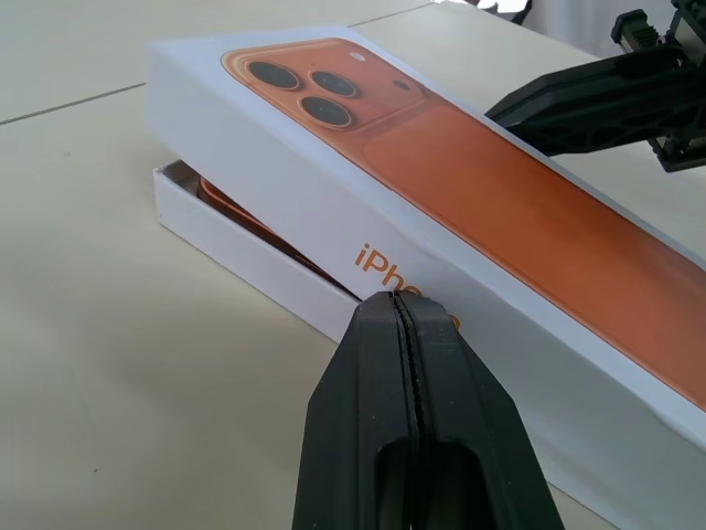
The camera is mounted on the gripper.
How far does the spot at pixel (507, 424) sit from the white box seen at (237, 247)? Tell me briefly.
approx 0.098 m

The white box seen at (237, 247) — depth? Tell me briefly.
The depth is 0.135 m.

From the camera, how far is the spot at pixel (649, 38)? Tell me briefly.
It's 0.149 m away.

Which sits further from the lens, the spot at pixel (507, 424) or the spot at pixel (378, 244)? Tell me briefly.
Farther: the spot at pixel (378, 244)

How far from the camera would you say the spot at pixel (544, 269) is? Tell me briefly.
Somewhere near 0.104 m.

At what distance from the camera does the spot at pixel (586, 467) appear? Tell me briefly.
The depth is 0.103 m.

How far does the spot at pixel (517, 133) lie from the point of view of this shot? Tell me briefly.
Around 0.167 m.

